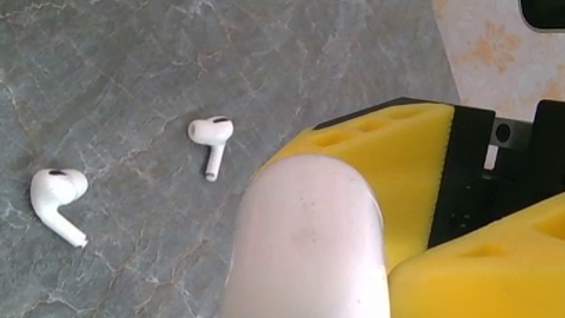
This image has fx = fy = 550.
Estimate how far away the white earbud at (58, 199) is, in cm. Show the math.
Physical span: about 2.5 cm
Endpoints: (58, 233), (59, 170)
Apparent span = sqrt((59 - 58)^2 + (233 - 170)^2) = 63 px
Distance = focal length * physical span / apparent span = 550 * 2.5 / 63 = 21.8 cm
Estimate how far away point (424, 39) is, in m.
0.545
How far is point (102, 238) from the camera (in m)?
0.230
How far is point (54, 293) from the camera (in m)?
0.210
